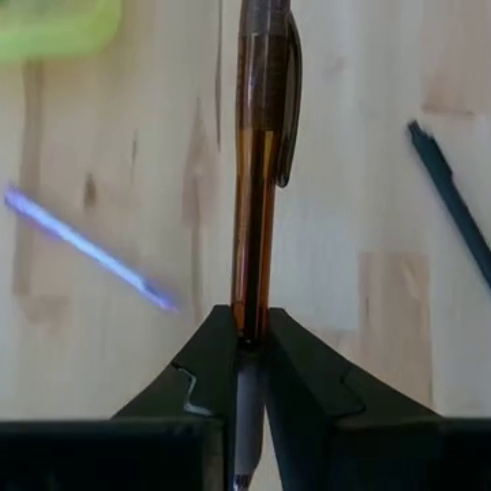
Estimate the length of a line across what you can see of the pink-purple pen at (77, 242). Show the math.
Actual span: about 13.4 cm
Edge pixels: (4, 191), (174, 309)
Span in the image = sqrt((174 - 4)^2 + (309 - 191)^2) = 207 px
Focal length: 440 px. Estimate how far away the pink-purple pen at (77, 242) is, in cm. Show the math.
Distance = focal length * actual span / span in the image = 440 * 13.4 / 207 = 28.5 cm
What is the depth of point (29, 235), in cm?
28.4
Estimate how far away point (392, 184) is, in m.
0.279
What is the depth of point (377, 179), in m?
0.280
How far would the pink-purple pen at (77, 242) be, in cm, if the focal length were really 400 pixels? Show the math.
Distance = focal length * actual span / span in the image = 400 * 13.4 / 207 = 25.9 cm
